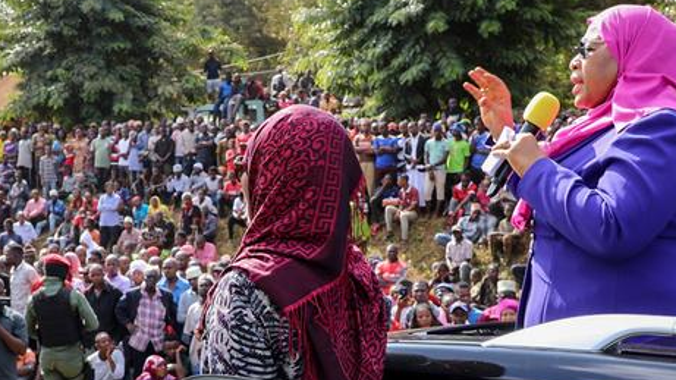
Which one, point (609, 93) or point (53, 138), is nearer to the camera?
point (609, 93)

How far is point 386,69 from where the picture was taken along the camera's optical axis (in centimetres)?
1953

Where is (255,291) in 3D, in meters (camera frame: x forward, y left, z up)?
(2.35, 0.19, -0.23)

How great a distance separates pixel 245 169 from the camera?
2.54 meters

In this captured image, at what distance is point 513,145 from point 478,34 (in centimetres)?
1713

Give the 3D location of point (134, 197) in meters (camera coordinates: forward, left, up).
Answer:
(20.61, 4.04, -0.15)

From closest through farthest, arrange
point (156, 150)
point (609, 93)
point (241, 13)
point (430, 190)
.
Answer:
point (609, 93) → point (430, 190) → point (156, 150) → point (241, 13)

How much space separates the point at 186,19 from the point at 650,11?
89.7 feet

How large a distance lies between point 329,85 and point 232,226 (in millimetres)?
4015

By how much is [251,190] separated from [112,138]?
20999mm

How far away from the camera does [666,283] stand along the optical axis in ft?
8.65

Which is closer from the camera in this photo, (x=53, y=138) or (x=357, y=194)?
(x=357, y=194)

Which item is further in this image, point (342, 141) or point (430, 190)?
point (430, 190)

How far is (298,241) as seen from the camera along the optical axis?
2.42 metres

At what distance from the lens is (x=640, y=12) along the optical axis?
2872mm

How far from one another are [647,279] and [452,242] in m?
12.2

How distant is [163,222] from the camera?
18.9 meters

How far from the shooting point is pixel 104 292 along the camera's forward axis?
1183 centimetres

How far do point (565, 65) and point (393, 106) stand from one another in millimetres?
3854

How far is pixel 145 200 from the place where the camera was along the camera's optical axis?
21.0 meters

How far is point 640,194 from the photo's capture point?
247cm

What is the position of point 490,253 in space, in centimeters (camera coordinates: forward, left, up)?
(1502, -224, -93)

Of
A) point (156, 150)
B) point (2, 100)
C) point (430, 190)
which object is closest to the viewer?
point (430, 190)
